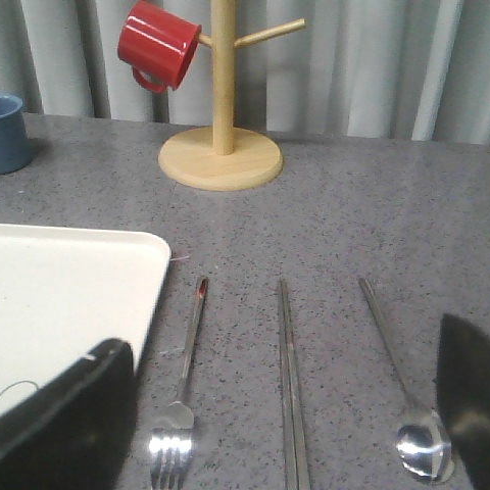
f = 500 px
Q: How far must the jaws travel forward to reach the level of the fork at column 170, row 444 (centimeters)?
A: Looks like 14.7 centimeters.
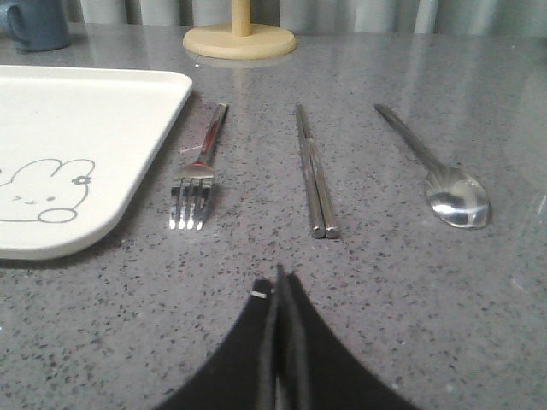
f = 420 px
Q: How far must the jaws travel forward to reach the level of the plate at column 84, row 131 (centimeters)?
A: Looks like 22.6 centimeters.
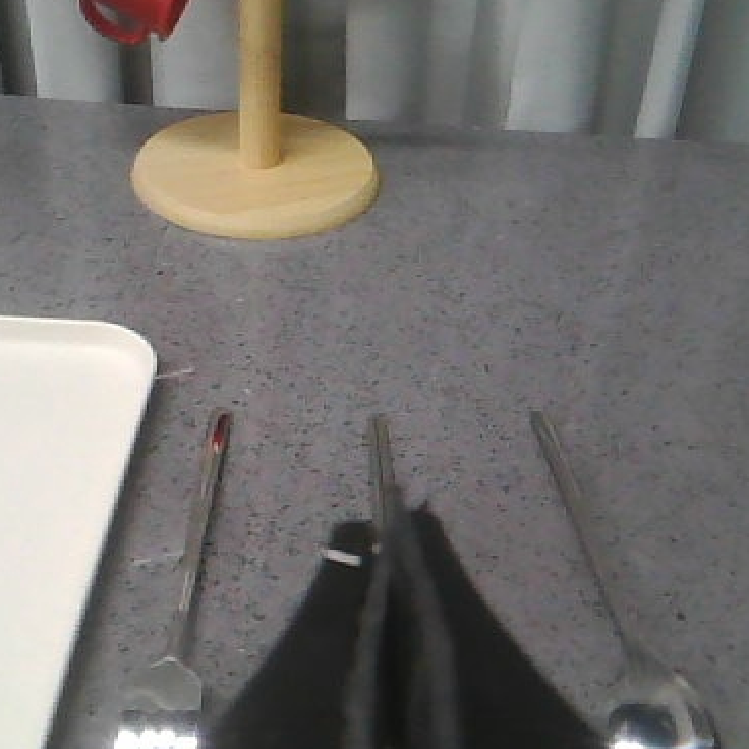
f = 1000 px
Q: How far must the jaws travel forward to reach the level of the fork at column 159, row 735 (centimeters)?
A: Looks like 14.7 centimeters.
